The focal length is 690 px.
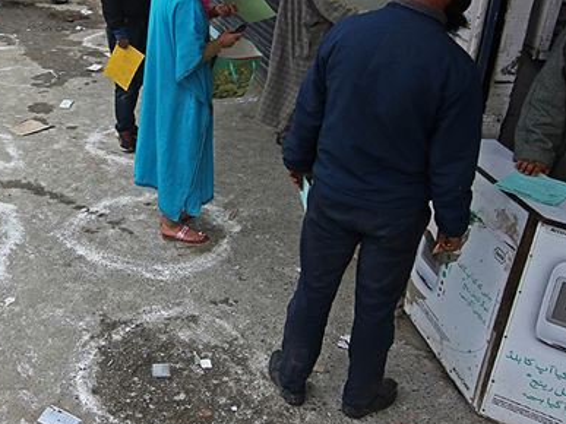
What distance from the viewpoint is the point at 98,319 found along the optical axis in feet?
11.4

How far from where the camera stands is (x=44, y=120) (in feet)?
19.3

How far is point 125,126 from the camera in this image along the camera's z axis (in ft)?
17.6

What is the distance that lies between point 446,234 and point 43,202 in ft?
9.60

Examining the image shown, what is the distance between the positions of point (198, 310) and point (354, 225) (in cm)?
134

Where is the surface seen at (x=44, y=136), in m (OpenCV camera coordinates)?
(-1.99, -0.63, 5.56)

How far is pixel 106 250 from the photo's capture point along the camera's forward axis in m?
4.07

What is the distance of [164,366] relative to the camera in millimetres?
3209

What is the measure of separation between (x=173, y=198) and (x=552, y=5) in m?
2.22

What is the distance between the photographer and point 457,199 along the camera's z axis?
2479 mm

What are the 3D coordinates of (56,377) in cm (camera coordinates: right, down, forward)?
(-102, 75, 305)

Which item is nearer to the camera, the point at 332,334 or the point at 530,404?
the point at 530,404

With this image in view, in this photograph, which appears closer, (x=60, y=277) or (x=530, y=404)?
(x=530, y=404)

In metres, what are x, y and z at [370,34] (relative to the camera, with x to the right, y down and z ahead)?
(0.28, -0.58, 2.33)

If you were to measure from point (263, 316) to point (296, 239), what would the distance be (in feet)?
2.90

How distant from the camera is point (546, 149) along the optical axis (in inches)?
125

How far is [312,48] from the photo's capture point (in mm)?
4582

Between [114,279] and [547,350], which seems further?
[114,279]

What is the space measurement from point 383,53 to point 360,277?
88cm

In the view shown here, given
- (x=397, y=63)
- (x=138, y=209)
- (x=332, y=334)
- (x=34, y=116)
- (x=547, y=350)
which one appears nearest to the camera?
(x=397, y=63)

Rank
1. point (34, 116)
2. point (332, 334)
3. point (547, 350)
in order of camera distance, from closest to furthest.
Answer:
point (547, 350) < point (332, 334) < point (34, 116)

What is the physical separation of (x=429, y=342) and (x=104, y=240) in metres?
1.94

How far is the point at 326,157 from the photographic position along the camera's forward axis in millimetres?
2590
